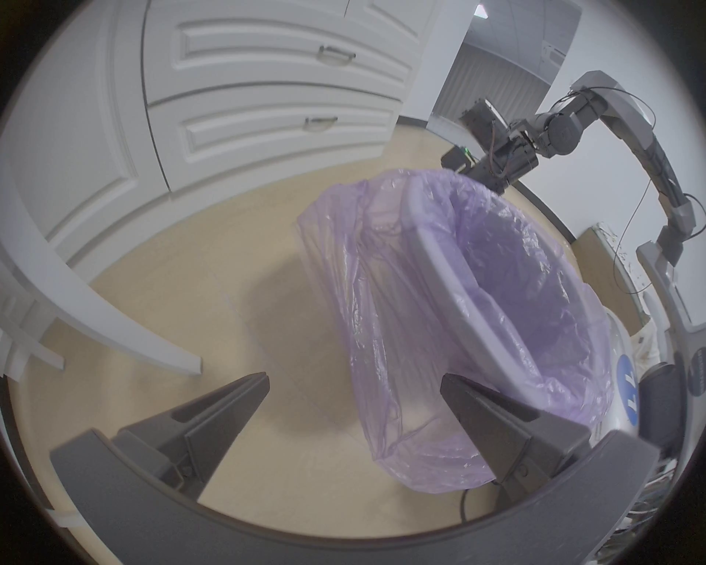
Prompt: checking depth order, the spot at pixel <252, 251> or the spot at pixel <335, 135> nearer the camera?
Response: the spot at pixel <252, 251>

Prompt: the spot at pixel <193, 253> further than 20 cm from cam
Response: yes

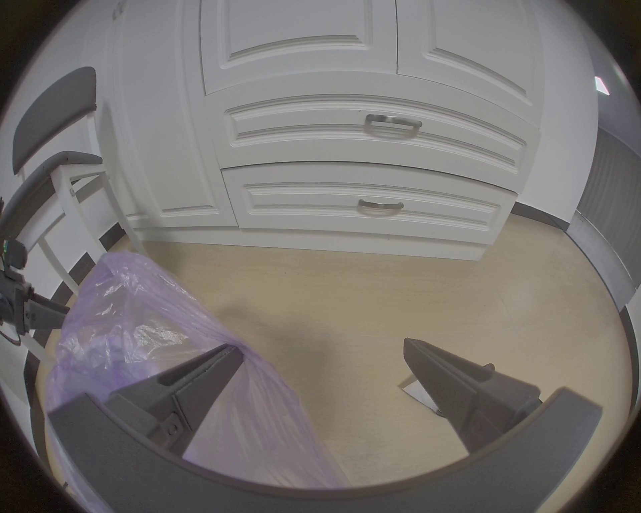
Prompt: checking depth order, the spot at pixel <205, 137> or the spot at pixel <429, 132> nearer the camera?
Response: the spot at pixel <429, 132>

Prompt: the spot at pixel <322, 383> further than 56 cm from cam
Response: no

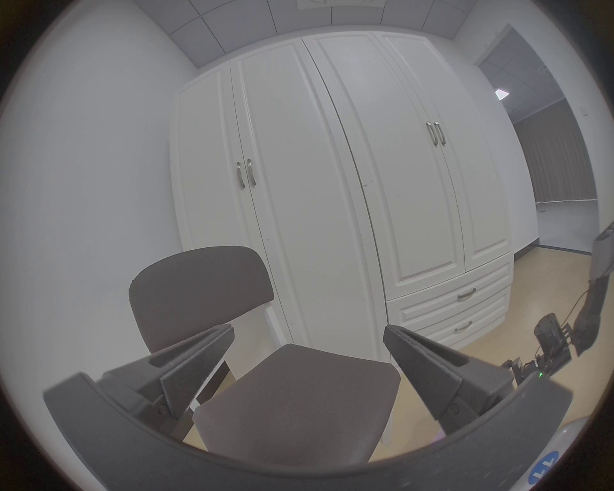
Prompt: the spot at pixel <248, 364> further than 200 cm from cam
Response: no

